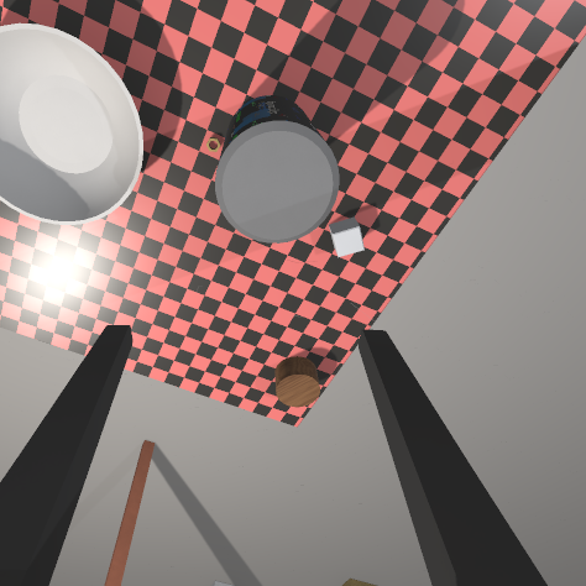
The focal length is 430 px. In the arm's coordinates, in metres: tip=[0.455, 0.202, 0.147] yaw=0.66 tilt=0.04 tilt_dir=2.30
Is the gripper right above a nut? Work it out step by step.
Nut: at (218, 142)
Spot straight below the gripper: (247, 212)
Gap right in the picture ≈ -0.024 m
Gap up in the picture ≈ 0.013 m
Picture right, in the arm's axes = (cos(yaw), sin(yaw)) = (cos(0.66), sin(0.66)) = (0.790, 0.613)
Picture up, in the arm's axes = (-sin(yaw), cos(yaw)) = (-0.613, 0.790)
Move = gap right · picture right + gap up · picture up = -0.024 · (0.790, 0.613) + 0.013 · (-0.613, 0.790) = (-0.027, -0.004) m
New position = tip + move = (0.455, 0.202) + (-0.027, -0.004) = (0.428, 0.198) m
Distance to move = √((-0.027)² + (-0.004)²) = 0.027 m
Lined up (within 0.02 m)? 0.027 ≥ 0.02, so no
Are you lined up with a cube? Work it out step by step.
Cube: at (346, 236)
Spot straight below the gripper: (247, 212)
Gap right in the picture ≈ 0.080 m
Gap up in the picture ≈ -0.055 m
Picture right, in the arm's axes = (cos(yaw), sin(yaw)) = (cos(0.66), sin(0.66)) = (0.790, 0.613)
Picture up, in the arm's axes = (-sin(yaw), cos(yaw)) = (-0.613, 0.790)
Move = gap right · picture right + gap up · picture up = 0.080 · (0.790, 0.613) + (-0.055) · (-0.613, 0.790) = (0.097, 0.006) m
New position = tip + move = (0.455, 0.202) + (0.097, 0.006) = (0.552, 0.208) m
Distance to move = √(0.097² + 0.006²) = 0.097 m
Lined up (within 0.02 m)? 0.097 ≥ 0.02, so no
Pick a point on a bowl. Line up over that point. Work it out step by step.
Bowl: at (46, 124)
Spot straight below the gripper: (247, 212)
Gap right in the picture ≈ -0.153 m
Gap up in the picture ≈ 0.024 m
Picture right, in the arm's axes = (cos(yaw), sin(yaw)) = (cos(0.66), sin(0.66)) = (0.790, 0.613)
Picture up, in the arm's axes = (-sin(yaw), cos(yaw)) = (-0.613, 0.790)
Move = gap right · picture right + gap up · picture up = -0.153 · (0.790, 0.613) + 0.024 · (-0.613, 0.790) = (-0.136, -0.075) m
New position = tip + move = (0.455, 0.202) + (-0.136, -0.075) = (0.319, 0.127) m
Distance to move = √((-0.136)² + (-0.075)²) = 0.155 m
Already lined up (within 0.02 m)? 0.155 ≥ 0.02, so no
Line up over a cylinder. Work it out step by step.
Cylinder: at (297, 381)
Spot straight below the gripper: (247, 212)
Gap right in the picture ≈ 0.052 m
Gap up in the picture ≈ -0.206 m
Picture right, in the arm's axes = (cos(yaw), sin(yaw)) = (cos(0.66), sin(0.66)) = (0.790, 0.613)
Picture up, in the arm's axes = (-sin(yaw), cos(yaw)) = (-0.613, 0.790)
Move = gap right · picture right + gap up · picture up = 0.052 · (0.790, 0.613) + (-0.206) · (-0.613, 0.790) = (0.167, -0.131) m
New position = tip + move = (0.455, 0.202) + (0.167, -0.131) = (0.622, 0.071) m
Distance to move = √(0.167² + (-0.131)²) = 0.212 m
Already lined up (within 0.02 m)? 0.212 ≥ 0.02, so no
